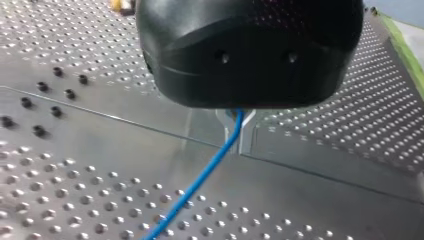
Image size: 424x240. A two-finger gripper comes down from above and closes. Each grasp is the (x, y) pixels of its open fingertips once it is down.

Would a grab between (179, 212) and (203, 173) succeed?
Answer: No

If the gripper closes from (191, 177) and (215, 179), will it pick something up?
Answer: No

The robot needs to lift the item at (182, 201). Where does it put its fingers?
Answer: [[183, 180], [208, 196]]

